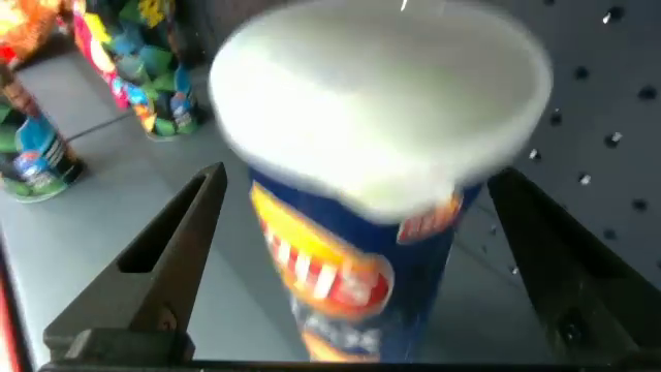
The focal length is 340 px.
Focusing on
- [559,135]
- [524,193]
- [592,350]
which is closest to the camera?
[592,350]

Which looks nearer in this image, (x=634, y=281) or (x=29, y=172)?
(x=634, y=281)

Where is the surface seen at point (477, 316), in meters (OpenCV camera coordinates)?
(0.104, 0.091, 0.243)

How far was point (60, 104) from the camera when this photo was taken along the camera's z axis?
453mm

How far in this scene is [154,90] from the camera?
339 mm

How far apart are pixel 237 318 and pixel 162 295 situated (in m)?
0.185

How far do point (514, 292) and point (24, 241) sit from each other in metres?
0.410

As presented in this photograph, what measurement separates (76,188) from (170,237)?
0.330 metres

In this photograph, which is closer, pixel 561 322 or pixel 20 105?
pixel 561 322

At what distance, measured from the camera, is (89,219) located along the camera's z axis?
1.023 ft

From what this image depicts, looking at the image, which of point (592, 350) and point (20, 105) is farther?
point (20, 105)

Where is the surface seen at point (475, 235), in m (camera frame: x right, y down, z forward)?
(0.112, 0.036, 0.267)

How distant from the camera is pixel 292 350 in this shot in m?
0.231

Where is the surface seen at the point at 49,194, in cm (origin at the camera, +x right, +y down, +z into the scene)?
(-27.5, 0.4, 32.6)

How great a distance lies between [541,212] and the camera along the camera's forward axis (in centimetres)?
9.3

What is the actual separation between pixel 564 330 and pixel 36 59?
0.753m

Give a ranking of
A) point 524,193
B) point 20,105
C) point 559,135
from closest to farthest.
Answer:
point 524,193 → point 559,135 → point 20,105

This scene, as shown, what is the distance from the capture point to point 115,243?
0.962 feet

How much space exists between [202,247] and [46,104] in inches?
20.20

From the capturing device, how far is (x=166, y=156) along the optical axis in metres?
0.367

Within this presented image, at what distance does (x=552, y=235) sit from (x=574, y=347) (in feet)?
0.085

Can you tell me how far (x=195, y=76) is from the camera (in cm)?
47.2

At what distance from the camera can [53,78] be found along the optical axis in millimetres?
504
